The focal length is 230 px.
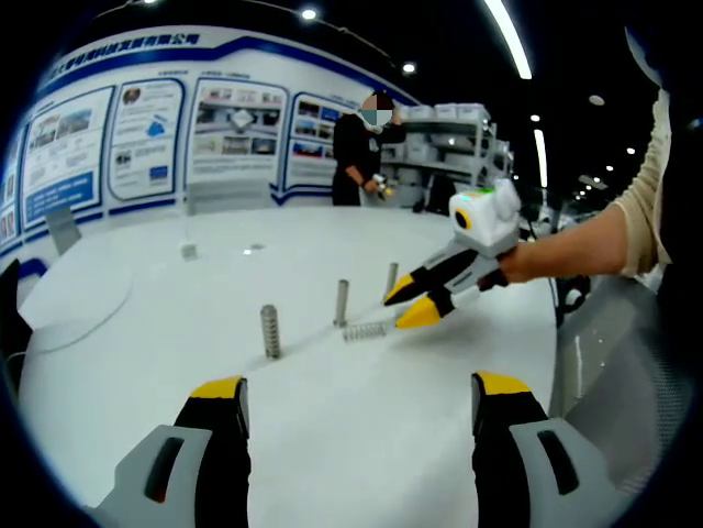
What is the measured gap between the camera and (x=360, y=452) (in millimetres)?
130

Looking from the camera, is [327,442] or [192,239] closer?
[327,442]

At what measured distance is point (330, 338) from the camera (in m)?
0.254

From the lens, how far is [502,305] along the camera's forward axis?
1.216ft

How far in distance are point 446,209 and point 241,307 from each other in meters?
2.371

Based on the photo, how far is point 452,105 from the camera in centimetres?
201.7

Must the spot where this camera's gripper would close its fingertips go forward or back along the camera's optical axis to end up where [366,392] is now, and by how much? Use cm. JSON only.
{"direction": "forward", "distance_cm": 7.2}

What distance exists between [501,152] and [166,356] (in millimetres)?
3751

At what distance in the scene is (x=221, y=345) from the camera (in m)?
0.209

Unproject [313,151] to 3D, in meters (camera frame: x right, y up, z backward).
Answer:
(-0.446, 1.262, -2.245)

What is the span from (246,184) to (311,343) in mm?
994

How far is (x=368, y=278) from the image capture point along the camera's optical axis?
420mm

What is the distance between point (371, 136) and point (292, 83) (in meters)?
1.262

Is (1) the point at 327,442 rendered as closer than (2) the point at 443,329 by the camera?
Yes

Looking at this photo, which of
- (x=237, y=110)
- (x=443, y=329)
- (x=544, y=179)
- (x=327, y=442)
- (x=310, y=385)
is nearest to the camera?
(x=327, y=442)

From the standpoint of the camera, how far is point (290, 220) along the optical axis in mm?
839

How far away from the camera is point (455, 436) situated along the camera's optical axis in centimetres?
14.2

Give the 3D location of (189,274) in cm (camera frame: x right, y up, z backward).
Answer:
(-29.5, -0.9, -33.9)

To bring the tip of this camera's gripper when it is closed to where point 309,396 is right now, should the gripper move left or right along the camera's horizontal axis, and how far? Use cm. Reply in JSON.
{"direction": "left", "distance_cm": 4.3}

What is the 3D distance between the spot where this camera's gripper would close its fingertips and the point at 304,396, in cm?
9.0

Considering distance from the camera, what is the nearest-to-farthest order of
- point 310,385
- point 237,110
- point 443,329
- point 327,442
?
point 327,442, point 310,385, point 443,329, point 237,110

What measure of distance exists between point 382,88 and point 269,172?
1.976 metres

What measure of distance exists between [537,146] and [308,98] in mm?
4657

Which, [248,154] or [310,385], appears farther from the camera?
[248,154]

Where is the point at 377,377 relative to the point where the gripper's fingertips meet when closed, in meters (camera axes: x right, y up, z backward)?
(0.017, -0.045, -0.089)

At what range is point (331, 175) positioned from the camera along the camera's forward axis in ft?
8.274

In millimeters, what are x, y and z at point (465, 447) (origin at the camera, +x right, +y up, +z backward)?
(88, -142, -130)
